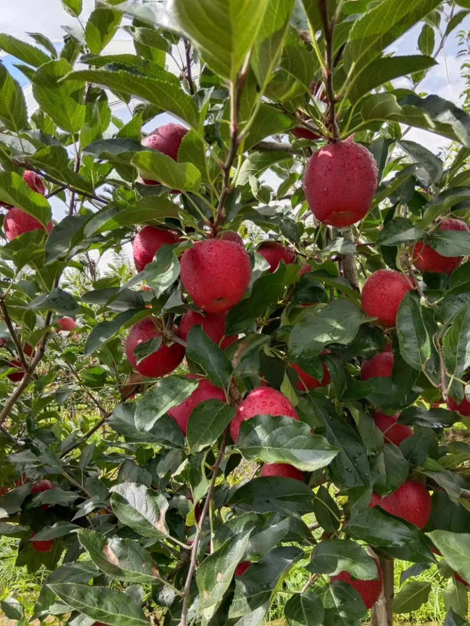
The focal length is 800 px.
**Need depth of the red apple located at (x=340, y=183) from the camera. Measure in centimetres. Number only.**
72.1

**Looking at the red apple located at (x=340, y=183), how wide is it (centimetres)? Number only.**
7.8

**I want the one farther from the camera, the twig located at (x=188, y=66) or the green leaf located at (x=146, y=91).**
twig

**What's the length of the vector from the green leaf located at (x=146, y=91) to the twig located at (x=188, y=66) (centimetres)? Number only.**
31.7

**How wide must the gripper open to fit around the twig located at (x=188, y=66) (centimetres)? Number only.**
0.5

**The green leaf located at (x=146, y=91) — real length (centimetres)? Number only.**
9.8

